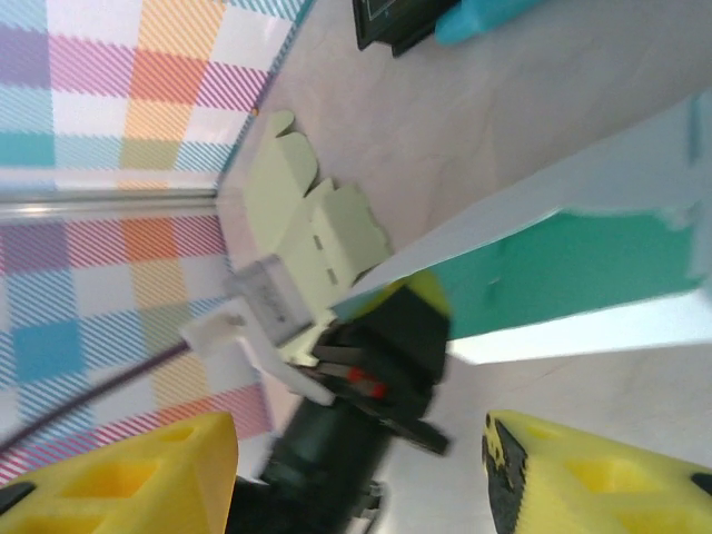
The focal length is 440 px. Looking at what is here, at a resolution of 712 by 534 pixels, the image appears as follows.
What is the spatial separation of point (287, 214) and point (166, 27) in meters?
0.26

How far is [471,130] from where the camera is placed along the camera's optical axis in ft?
1.12

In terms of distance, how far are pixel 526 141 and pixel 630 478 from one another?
0.910 feet

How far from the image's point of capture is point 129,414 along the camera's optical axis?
2.240ft

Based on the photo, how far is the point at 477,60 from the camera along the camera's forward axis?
328 mm

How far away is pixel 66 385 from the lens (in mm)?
657

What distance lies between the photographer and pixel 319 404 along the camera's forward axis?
22.2cm

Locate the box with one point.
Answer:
[579, 261]

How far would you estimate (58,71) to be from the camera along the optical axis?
0.52 meters

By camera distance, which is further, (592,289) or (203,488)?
(592,289)

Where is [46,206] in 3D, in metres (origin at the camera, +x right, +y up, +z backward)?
(-0.508, 0.104, -0.722)

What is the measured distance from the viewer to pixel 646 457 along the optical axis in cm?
6.9

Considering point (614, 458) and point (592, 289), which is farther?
point (592, 289)

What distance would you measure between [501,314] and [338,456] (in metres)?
0.11

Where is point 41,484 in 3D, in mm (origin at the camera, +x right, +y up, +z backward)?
(-46, -32, -64)

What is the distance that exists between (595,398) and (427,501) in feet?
0.73

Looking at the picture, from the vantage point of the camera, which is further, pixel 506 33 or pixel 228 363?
pixel 228 363

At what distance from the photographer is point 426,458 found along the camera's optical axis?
42.6cm
